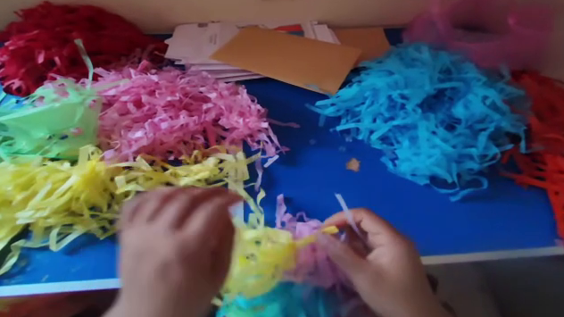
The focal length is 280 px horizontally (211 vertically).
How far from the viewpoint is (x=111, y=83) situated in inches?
16.07

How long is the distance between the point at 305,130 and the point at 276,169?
0.10 m

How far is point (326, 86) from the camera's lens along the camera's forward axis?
478 mm

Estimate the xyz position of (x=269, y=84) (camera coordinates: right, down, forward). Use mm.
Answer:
(-25, -186, 506)

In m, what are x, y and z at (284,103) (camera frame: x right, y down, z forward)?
(0.004, -0.134, 0.499)

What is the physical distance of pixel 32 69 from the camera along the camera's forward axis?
413 mm

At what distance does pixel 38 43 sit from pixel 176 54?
21.7 centimetres

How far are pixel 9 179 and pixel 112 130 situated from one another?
0.13 m

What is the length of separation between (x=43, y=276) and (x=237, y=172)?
0.26 meters

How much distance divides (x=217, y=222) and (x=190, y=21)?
58.3 centimetres

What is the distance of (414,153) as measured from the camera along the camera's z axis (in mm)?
422

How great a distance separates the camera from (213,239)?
23.7cm

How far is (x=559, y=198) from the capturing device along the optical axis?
44.1 centimetres

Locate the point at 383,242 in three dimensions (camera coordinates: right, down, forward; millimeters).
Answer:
(89, 92, 287)

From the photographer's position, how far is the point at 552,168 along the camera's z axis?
43.8cm

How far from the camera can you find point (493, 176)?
0.44 m

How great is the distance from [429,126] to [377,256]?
0.25m

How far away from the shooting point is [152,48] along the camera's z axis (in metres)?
0.51
